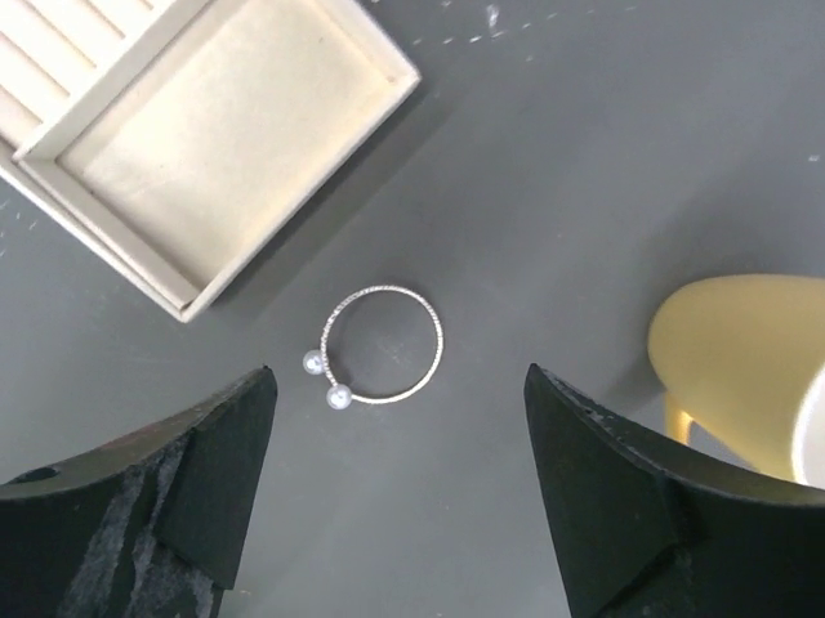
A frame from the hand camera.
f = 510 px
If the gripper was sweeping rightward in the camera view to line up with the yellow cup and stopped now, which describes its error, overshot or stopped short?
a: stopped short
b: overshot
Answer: a: stopped short
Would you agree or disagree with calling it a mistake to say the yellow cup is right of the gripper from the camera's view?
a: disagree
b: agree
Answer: a: disagree
